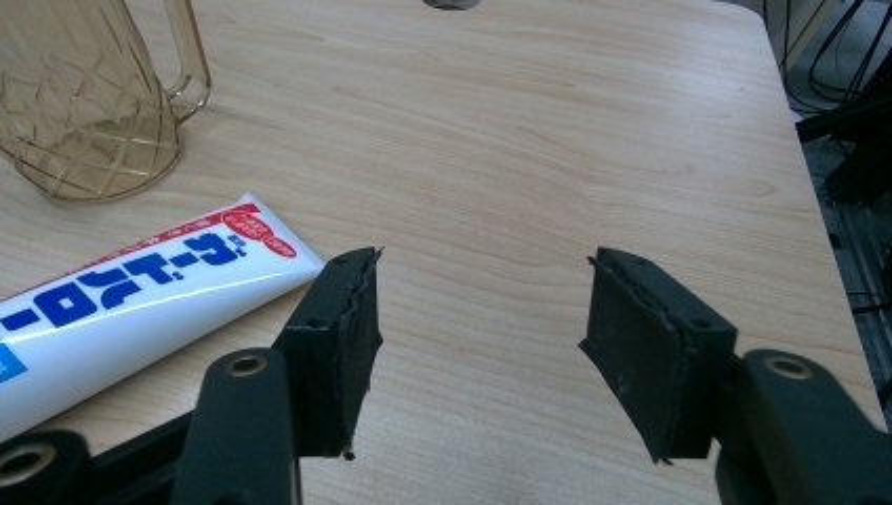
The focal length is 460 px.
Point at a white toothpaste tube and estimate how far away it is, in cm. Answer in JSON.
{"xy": [104, 320], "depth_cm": 14.5}
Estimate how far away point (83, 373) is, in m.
0.142
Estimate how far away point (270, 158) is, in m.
0.239
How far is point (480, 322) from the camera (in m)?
0.182
